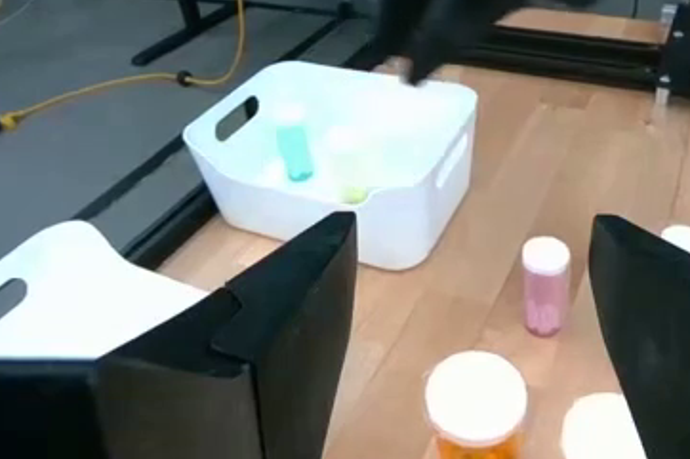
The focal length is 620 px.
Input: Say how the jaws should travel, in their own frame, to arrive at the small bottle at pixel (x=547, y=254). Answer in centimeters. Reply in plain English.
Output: The fingertips will meet the small bottle at pixel (x=547, y=254) after a gripper-frame move of 6.4 cm right, 12.9 cm down and 21.8 cm forward.
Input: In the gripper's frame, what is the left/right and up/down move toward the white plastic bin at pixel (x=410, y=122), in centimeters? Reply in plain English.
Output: Aligning the claw with the white plastic bin at pixel (x=410, y=122) in gripper coordinates takes 1.9 cm left and 10.7 cm down.
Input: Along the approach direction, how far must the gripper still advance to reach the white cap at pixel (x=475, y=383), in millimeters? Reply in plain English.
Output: Only counting the approach direction, the white cap at pixel (x=475, y=383) is forward of the fingertip plane by 133 mm.
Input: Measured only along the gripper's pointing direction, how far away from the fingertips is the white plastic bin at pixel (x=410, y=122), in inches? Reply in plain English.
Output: In the gripper's forward direction, the gap from the tips to the white plastic bin at pixel (x=410, y=122) measures 15.5 in.
